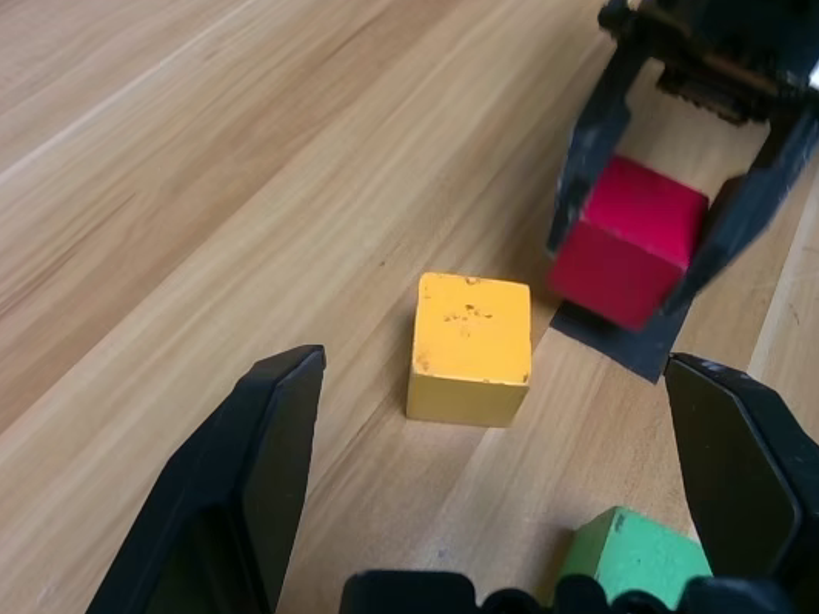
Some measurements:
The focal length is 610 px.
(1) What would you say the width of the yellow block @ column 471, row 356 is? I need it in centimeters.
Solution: 3.8
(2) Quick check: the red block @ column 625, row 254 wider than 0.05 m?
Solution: No
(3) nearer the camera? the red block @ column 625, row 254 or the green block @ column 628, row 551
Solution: green block
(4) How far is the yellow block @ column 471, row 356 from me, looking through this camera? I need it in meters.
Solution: 0.194
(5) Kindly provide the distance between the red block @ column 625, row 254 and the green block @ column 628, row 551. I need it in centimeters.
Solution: 9.5
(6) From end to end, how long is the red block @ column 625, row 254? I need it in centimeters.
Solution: 5.4
